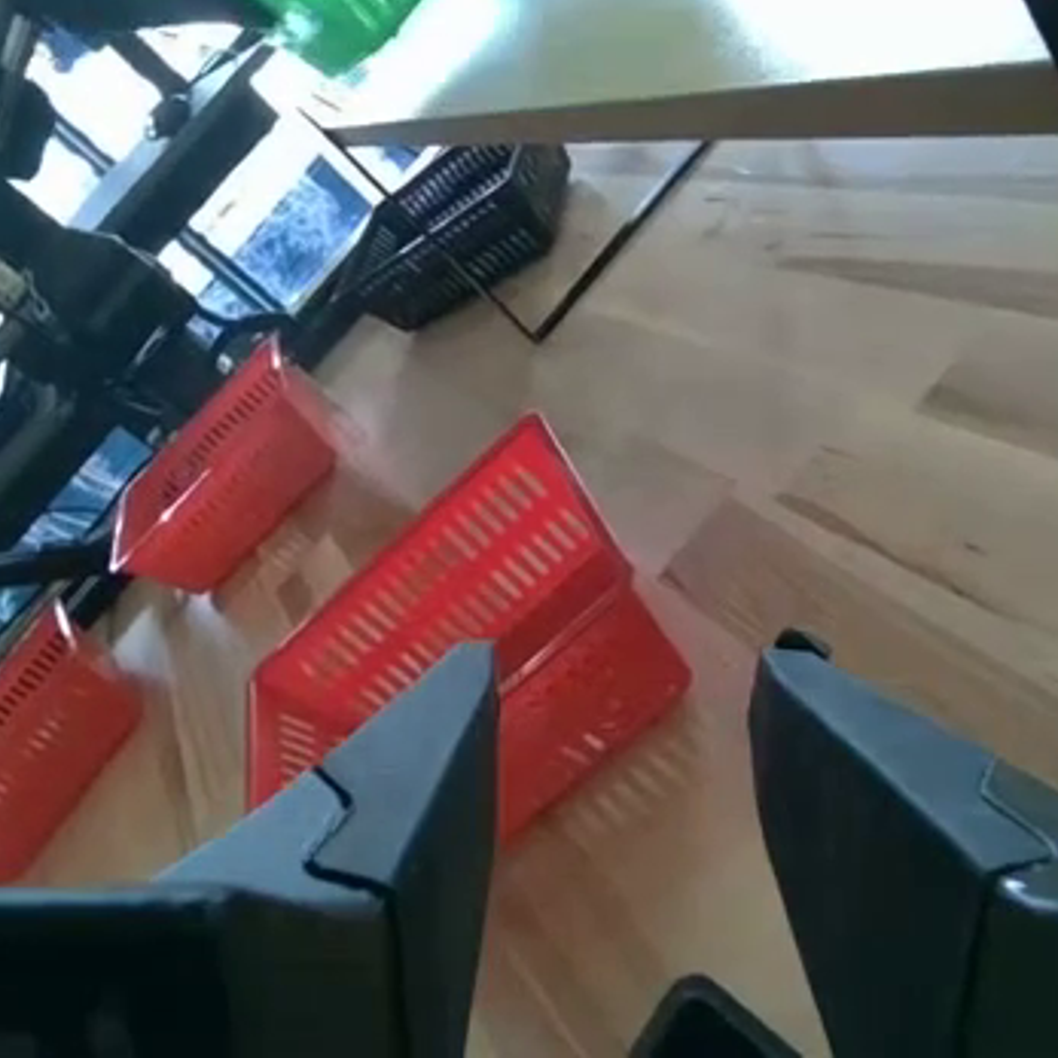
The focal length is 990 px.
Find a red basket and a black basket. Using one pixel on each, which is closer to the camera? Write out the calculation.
Red basket: pixel (507, 571), depth ≈ 37.4 cm
Black basket: pixel (474, 214), depth ≈ 59.3 cm
Depths: 37.4 < 59.3
Closer: red basket
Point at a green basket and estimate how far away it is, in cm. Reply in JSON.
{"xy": [324, 7], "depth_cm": 40.7}
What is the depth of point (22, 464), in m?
1.01
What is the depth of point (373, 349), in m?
0.70
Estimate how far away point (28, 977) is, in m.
0.04
